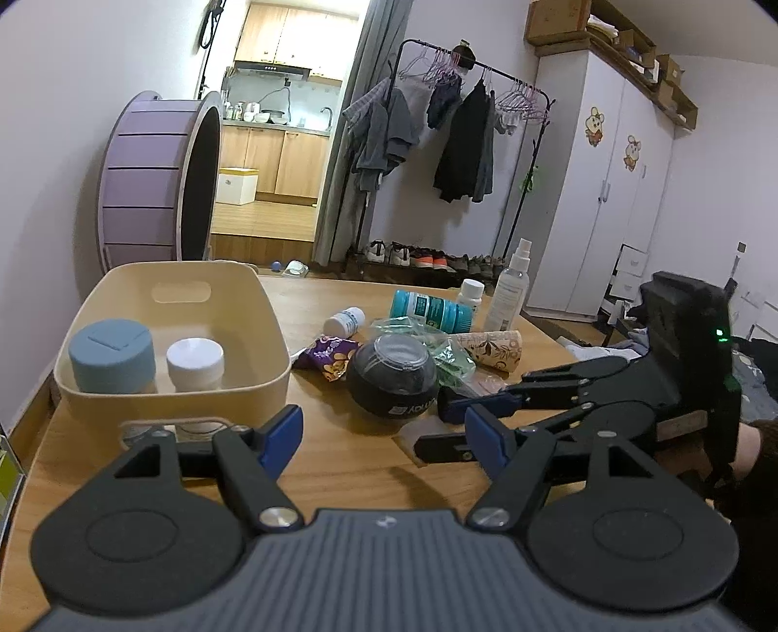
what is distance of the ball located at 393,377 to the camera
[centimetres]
Estimated at 25.1 centimetres.
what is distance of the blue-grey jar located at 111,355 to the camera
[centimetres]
About 13.8 centimetres.
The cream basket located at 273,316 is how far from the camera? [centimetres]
It's about 23.8 centimetres away.
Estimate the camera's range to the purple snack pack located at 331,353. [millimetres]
Approximately 319 millimetres.
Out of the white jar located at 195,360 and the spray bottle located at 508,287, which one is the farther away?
The spray bottle, I'd say.
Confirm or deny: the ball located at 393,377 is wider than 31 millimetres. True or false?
True.
